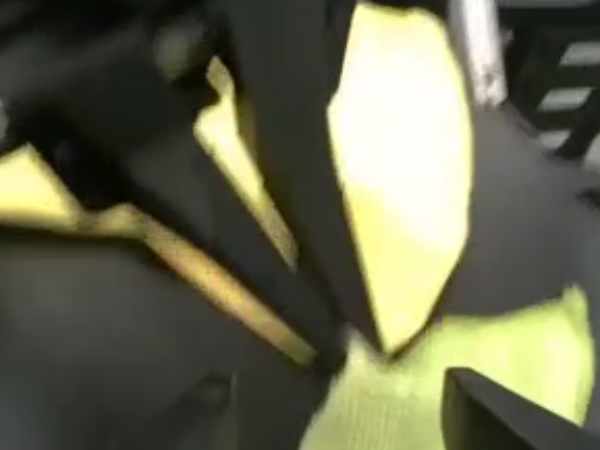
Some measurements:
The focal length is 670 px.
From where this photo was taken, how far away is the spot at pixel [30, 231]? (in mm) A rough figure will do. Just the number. 290
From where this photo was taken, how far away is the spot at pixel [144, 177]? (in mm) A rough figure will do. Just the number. 131
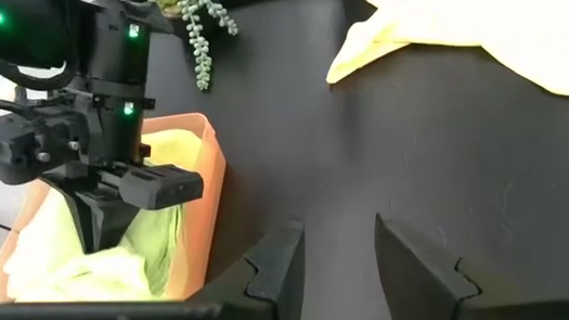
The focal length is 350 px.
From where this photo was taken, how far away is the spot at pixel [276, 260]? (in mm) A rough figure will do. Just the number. 72
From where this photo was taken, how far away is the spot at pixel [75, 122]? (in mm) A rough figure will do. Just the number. 252
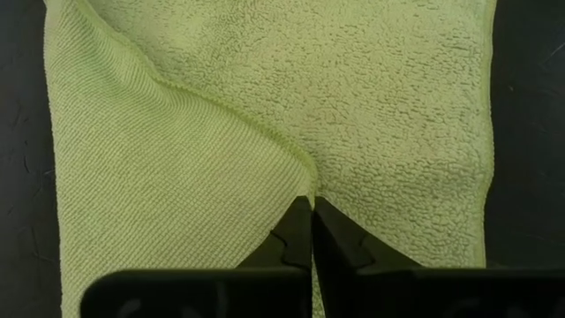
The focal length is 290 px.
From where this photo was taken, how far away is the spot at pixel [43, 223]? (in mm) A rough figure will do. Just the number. 139
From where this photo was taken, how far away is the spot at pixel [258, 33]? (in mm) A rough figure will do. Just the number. 145
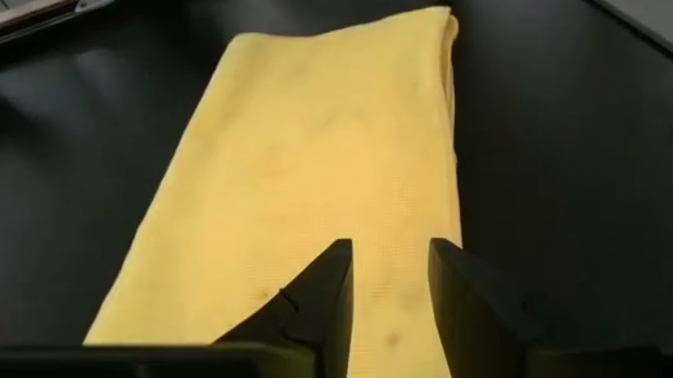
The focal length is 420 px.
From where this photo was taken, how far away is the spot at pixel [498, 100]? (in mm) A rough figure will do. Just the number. 260
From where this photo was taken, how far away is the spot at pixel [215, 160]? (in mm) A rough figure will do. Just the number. 295
